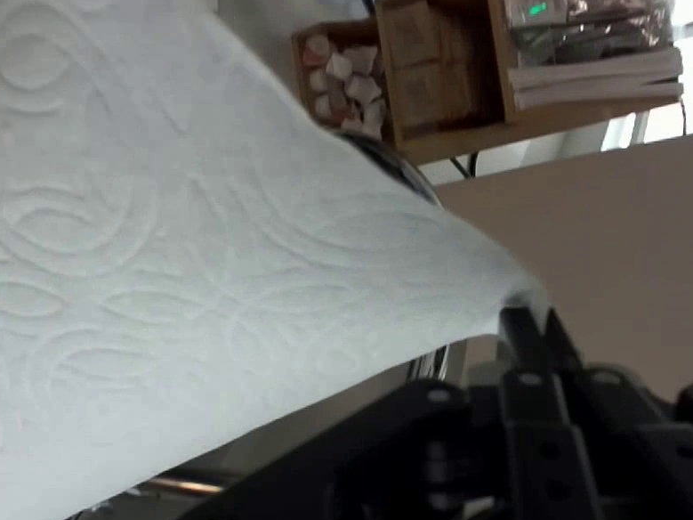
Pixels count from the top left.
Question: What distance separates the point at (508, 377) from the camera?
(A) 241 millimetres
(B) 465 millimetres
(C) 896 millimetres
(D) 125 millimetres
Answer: (D)

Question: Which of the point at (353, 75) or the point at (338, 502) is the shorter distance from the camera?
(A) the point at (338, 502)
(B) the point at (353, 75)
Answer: (A)

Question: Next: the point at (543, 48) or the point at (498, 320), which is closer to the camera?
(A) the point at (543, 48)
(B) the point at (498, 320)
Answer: (B)

